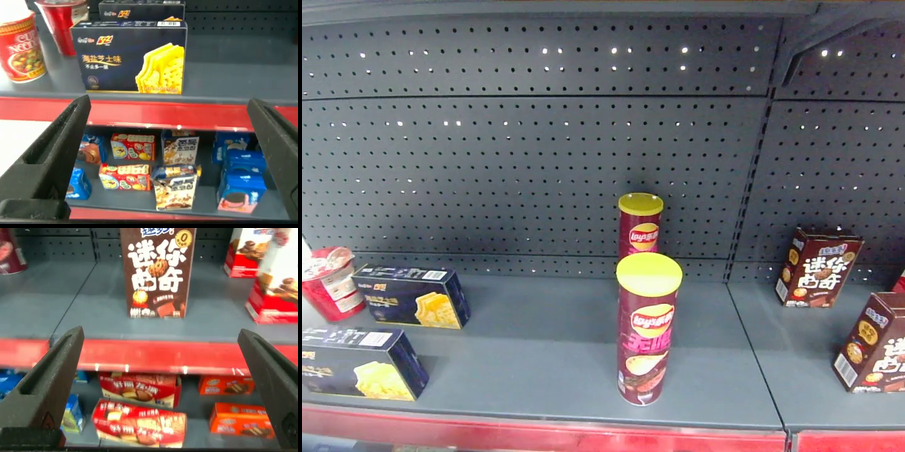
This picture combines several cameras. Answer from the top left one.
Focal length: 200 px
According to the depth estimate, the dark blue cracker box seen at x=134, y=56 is 32 cm from the camera.
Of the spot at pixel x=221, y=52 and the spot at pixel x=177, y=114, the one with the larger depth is the spot at pixel x=221, y=52.
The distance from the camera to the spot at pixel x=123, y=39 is 31 cm.
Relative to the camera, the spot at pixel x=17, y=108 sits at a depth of 37 cm.
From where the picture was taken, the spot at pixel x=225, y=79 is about 38 cm away.
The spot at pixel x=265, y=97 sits 33 cm from the camera.
